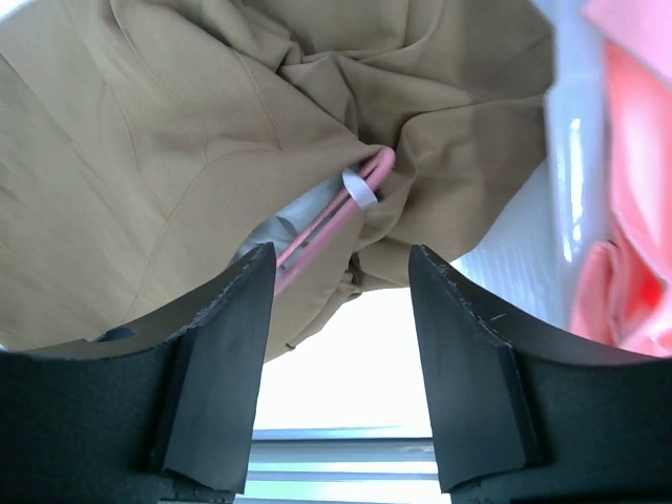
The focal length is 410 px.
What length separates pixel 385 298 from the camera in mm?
293

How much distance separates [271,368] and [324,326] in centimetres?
6.2

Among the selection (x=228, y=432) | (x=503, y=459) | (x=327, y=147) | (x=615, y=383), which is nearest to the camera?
(x=615, y=383)

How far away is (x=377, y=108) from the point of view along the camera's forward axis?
257mm

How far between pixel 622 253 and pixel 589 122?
0.050m

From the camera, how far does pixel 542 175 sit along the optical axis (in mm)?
255

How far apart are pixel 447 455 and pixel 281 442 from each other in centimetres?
27.7

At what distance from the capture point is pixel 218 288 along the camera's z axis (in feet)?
0.329

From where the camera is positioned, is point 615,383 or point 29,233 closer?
point 615,383

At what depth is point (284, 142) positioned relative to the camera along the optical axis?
0.243m

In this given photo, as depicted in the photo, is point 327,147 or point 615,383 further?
point 327,147

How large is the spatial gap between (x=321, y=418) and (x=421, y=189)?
0.204 meters

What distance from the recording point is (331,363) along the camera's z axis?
31.3 centimetres

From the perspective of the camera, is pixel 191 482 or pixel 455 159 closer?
pixel 191 482

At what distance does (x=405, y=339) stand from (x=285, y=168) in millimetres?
155

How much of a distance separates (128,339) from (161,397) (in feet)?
0.039

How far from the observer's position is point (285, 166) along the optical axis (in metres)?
0.237

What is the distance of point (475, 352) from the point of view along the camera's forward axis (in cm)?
8.0

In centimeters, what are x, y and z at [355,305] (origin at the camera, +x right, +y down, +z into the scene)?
(0.9, 5.1, 29.8)

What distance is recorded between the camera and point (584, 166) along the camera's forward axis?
147 mm

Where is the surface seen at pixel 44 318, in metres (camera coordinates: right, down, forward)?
(-0.269, 0.075, 0.346)

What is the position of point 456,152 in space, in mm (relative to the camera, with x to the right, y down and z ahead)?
(71, -53, 252)

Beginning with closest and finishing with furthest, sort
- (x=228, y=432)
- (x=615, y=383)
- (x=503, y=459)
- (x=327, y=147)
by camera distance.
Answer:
(x=615, y=383) → (x=503, y=459) → (x=228, y=432) → (x=327, y=147)
